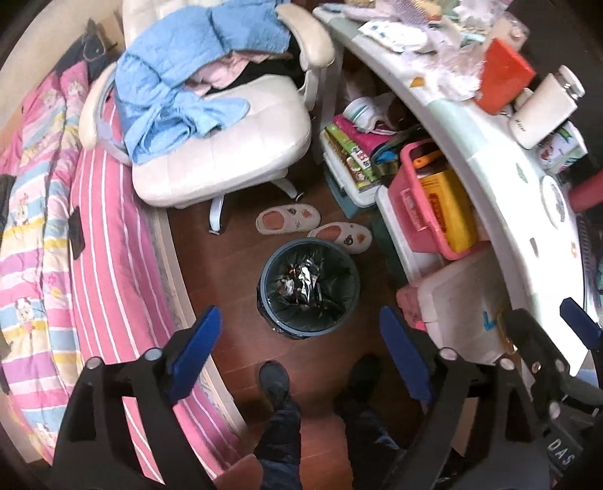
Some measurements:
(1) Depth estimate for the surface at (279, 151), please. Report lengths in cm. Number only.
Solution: 50.9
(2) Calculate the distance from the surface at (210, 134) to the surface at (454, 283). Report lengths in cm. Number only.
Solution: 65.2
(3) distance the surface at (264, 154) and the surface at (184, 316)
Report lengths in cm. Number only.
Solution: 53.6
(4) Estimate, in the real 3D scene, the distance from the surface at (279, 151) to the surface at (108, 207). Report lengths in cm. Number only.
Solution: 49.0
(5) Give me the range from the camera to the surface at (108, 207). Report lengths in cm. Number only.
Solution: 46.8
